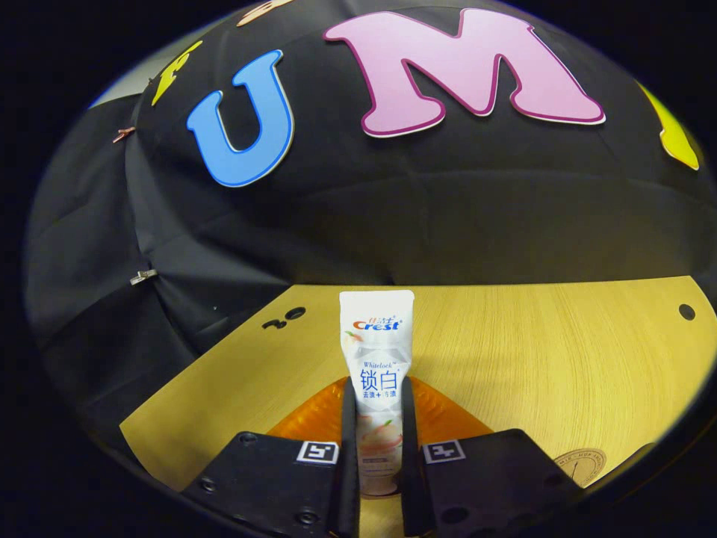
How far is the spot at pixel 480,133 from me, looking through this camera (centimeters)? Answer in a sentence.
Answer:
The z-distance from the camera to the spot at pixel 480,133 is 24.8cm.
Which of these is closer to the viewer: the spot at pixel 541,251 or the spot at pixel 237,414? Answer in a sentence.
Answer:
Out of the spot at pixel 541,251 and the spot at pixel 237,414, closest to the camera is the spot at pixel 237,414.
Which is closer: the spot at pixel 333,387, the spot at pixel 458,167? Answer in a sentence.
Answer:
Between the spot at pixel 333,387 and the spot at pixel 458,167, the one more in the foreground is the spot at pixel 333,387.
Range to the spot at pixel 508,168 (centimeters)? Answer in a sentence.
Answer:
The distance from the camera to the spot at pixel 508,168 is 26.3cm.
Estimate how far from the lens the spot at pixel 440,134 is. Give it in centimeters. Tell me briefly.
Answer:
The depth of the spot at pixel 440,134 is 27.2cm.
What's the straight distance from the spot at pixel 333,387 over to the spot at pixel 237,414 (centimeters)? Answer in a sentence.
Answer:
The spot at pixel 333,387 and the spot at pixel 237,414 are 29.4cm apart.
